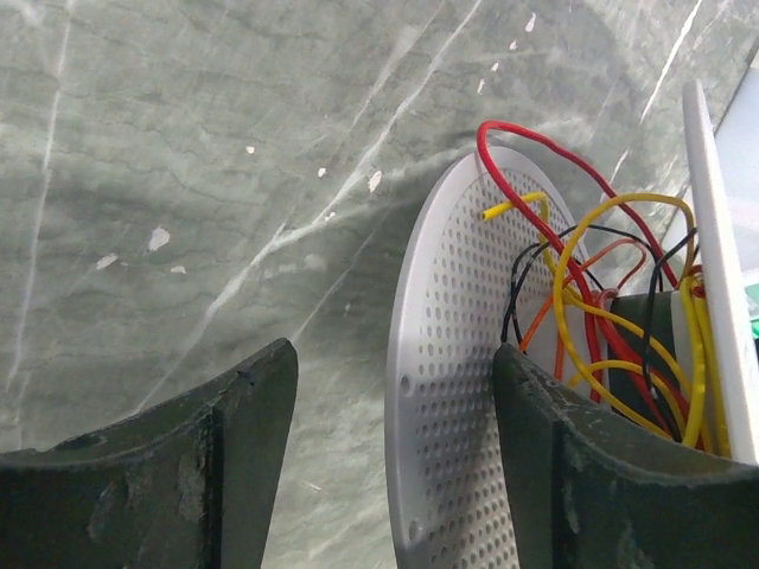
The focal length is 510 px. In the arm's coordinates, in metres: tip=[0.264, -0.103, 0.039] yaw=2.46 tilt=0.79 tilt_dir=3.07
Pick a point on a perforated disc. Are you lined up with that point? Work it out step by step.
Perforated disc: pixel (452, 530)
Going straight down, the gripper lands at: (394, 347)
Error right in the image ≈ -0.016 m (as if seen from straight overhead; perspective puts the point's pixel right of the landing spot)
Error up in the image ≈ -0.023 m
Image right, in the arm's axes = (cos(yaw), sin(yaw)) = (cos(2.46), sin(2.46)) = (-0.777, 0.630)
Image up, in the arm's axes = (-sin(yaw), cos(yaw)) = (-0.630, -0.777)
Move = error right × image right + error up × image up = -0.016 × (-0.777, 0.630) + (-0.023) × (-0.630, -0.777) = (0.027, 0.008) m
Target = tip + move = (0.264, -0.103) + (0.027, 0.008) = (0.291, -0.095) m
Length of the move = √(0.027² + 0.008²) = 0.028 m
Lined up (within 0.02 m)? 0.028 ≥ 0.02, so no
